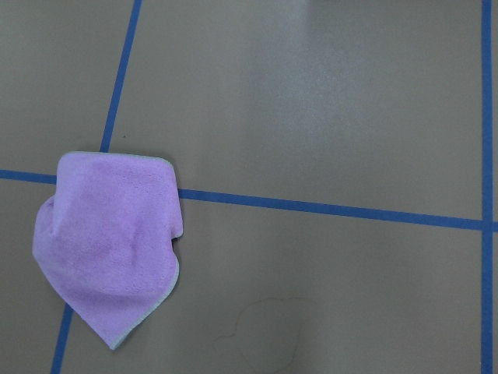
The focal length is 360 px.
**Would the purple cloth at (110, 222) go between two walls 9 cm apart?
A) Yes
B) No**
B

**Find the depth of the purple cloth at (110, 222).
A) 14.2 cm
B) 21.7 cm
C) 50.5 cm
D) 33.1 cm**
D

